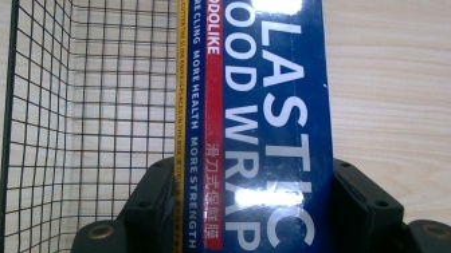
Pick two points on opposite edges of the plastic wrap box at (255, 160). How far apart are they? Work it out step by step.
Physical size ≈ 4.4 cm
Endpoints: (176, 160), (332, 160)
Apparent size = 332 - 176 = 156 px
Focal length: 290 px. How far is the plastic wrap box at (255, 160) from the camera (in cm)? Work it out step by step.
Distance from the camera = focal length · physical size / apparent size = 290 · 4.4 / 156 = 8.2 cm
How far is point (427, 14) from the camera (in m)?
0.269
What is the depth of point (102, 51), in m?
0.237
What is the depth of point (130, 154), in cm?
23.6
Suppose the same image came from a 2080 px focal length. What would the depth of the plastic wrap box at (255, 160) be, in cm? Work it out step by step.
Distance from the camera = focal length · physical size / apparent size = 2080 · 4.4 / 156 = 58.7 cm
